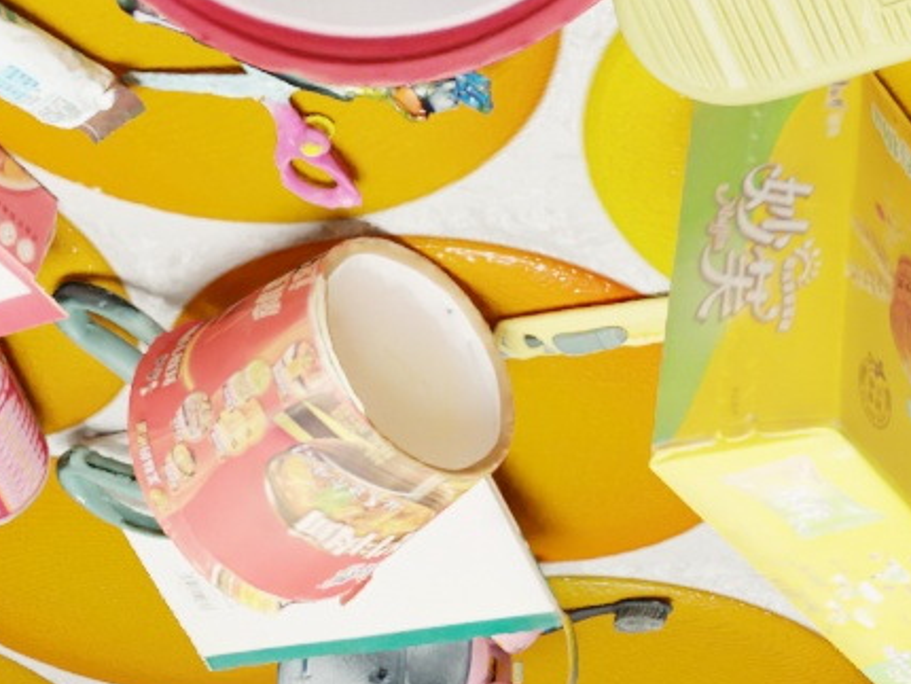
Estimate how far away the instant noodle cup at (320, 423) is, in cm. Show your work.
Opposite edges: (156, 521), (497, 342)
True span ≈ 15.9 cm
Span in the image = √((497 − 156)² + (521 − 342)²) = 385 px
Focal length ≈ 1940 px
Distance = focal length × true span / span in the image = 1940 × 15.9 / 385 = 80.1 cm
